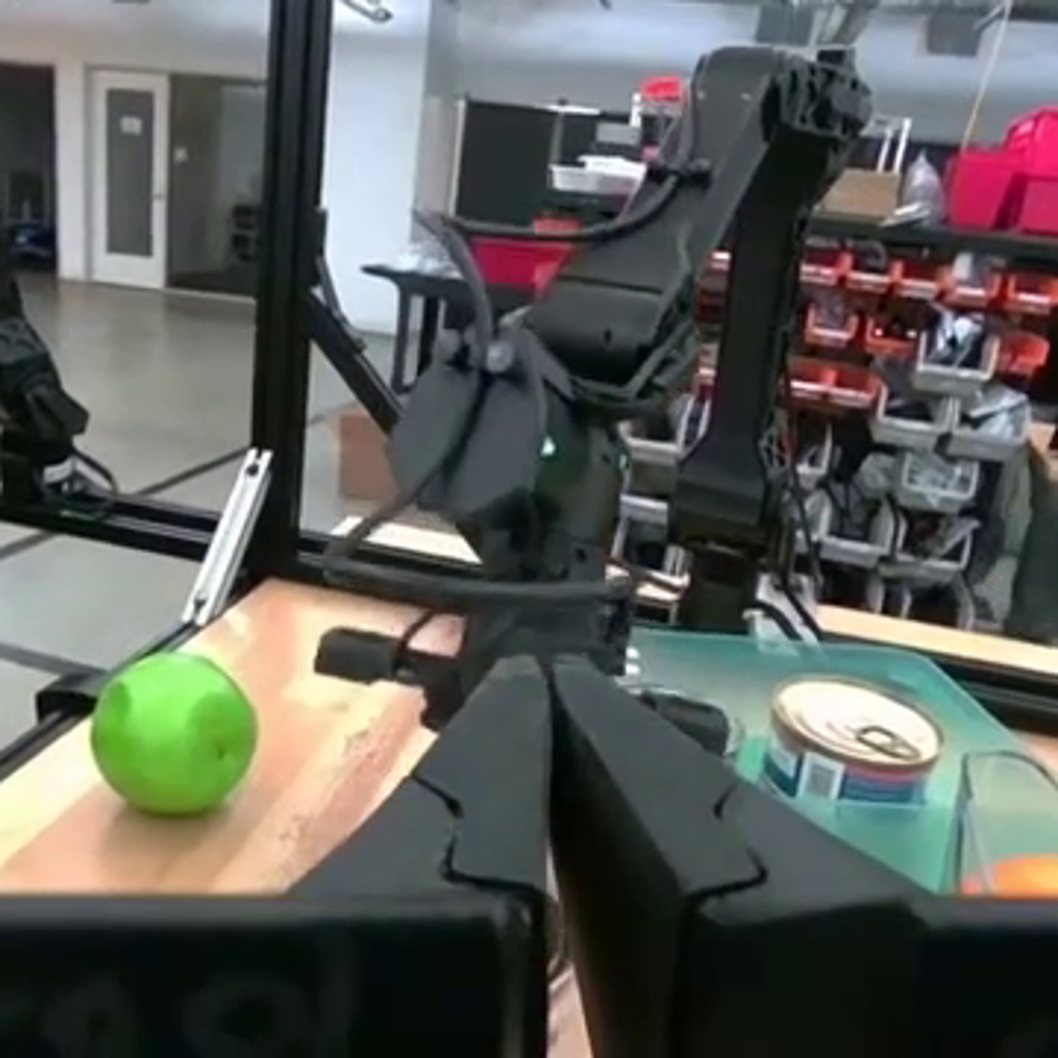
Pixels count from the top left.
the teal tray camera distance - 61.6 cm
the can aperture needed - 8.1 cm
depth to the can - 47.4 cm
